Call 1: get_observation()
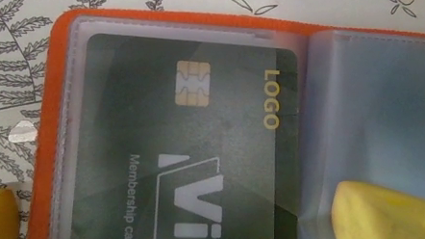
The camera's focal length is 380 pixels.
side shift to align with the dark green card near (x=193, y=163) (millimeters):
4 to the right
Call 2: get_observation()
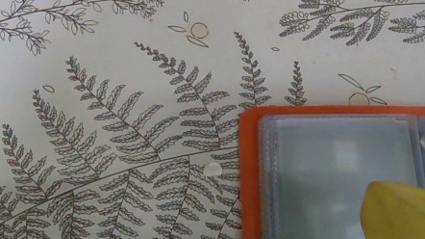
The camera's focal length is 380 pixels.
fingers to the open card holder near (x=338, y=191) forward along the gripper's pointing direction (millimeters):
36
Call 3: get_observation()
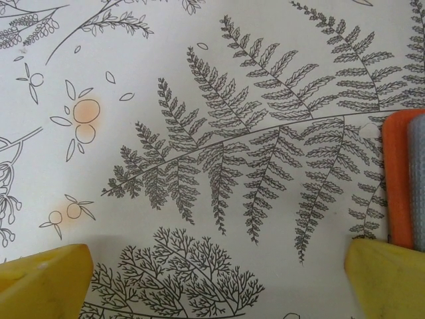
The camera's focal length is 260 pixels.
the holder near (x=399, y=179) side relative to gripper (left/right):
right
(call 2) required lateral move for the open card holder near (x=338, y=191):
right
